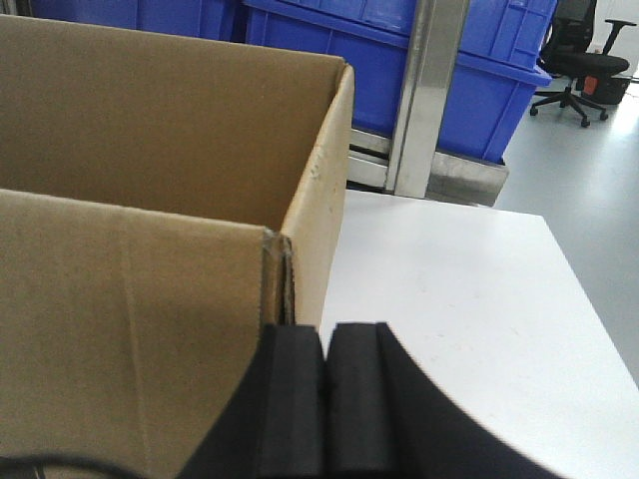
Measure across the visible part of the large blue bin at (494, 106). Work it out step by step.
Physical span ≈ 15.2 cm
Endpoints: (483, 158), (504, 64)
Span in the image = √((504 − 483)² + (158 − 64)²) = 96 px
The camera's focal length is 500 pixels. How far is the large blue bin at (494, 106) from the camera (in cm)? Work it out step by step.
Distance = focal length × physical span ÷ span in the image = 500 × 15.2 ÷ 96 = 79.2 cm
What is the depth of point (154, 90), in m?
0.404
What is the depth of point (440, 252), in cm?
64.9
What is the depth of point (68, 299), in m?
0.164
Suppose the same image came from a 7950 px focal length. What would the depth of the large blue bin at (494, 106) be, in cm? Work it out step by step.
Distance = focal length × physical span ÷ span in the image = 7950 × 15.2 ÷ 96 = 1258.8 cm
